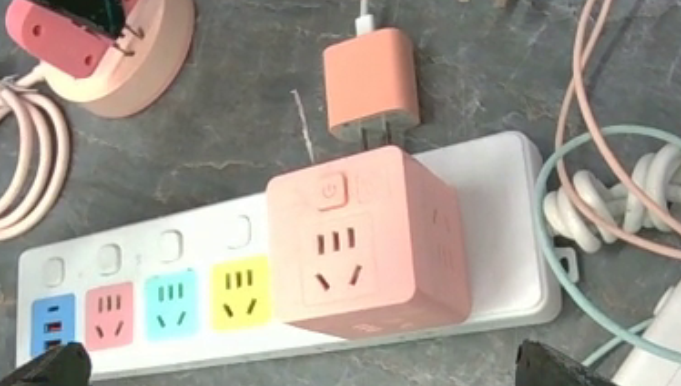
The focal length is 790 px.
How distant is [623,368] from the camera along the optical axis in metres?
0.262

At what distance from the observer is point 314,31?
435 millimetres

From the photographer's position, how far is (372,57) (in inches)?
14.99

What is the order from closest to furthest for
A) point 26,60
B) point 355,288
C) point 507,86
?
point 355,288 → point 507,86 → point 26,60

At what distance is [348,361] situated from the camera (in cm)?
37.4

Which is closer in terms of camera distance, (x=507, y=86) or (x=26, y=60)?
(x=507, y=86)

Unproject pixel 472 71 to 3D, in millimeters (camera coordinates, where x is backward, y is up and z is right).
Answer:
(-385, 57, 63)

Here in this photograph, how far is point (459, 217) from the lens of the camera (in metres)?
0.331

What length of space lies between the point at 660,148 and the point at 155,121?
0.921ft

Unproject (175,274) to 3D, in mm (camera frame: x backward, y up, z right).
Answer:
(-397, -42, -84)

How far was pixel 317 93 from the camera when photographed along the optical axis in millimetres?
424

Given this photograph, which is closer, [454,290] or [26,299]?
[454,290]

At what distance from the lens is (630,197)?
0.306 metres

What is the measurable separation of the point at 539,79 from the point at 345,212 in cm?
13.1

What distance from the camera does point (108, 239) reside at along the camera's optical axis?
1.394ft

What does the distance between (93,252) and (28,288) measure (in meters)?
0.053

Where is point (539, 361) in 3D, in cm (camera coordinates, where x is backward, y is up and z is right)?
(-13.4, -2.9, 3.4)

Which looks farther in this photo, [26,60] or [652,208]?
[26,60]

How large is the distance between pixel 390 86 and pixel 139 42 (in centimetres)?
16.5

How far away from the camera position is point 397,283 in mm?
275

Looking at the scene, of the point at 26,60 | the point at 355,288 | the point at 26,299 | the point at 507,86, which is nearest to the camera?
the point at 355,288

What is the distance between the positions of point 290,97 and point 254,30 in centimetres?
5.2

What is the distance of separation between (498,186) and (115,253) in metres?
0.209
